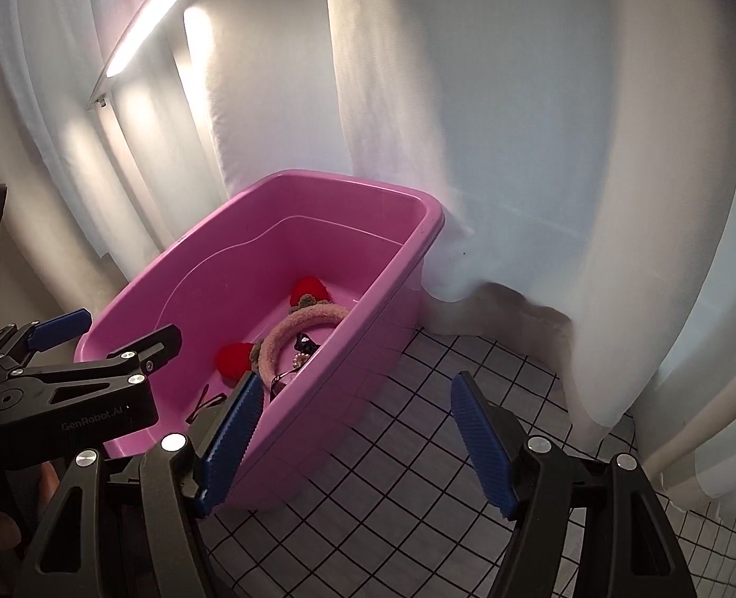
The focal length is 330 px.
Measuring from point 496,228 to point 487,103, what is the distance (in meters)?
0.13

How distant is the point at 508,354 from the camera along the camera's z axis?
391mm

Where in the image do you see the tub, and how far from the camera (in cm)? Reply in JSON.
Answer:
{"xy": [382, 280], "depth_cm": 24.1}

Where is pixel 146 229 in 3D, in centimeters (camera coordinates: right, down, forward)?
(-43.4, -13.8, 52.3)

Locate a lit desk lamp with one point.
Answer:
(144, 26)

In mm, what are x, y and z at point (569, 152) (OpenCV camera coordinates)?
(171, -124, 217)

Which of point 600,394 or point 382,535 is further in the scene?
point 382,535

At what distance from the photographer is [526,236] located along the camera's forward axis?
0.978ft

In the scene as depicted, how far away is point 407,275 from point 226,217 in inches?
9.75

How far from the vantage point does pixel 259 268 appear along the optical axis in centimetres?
43.3

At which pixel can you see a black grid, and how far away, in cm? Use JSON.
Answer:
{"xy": [435, 470], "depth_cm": 31.0}

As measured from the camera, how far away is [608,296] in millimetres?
211

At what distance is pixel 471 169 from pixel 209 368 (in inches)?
15.83

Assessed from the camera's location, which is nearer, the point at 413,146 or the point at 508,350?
the point at 413,146

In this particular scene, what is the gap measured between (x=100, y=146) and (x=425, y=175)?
54.1cm

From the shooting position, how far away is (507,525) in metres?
0.25

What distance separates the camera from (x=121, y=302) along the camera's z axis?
0.914ft

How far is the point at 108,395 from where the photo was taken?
0.298 feet

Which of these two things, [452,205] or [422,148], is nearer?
[422,148]

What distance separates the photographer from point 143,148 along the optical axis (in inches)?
16.61
